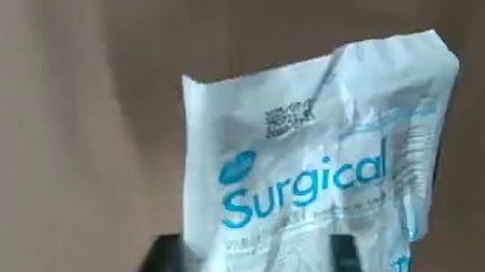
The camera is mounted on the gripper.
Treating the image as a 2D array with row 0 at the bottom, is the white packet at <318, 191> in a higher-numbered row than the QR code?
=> no
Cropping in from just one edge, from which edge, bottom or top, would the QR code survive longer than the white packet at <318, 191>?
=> bottom
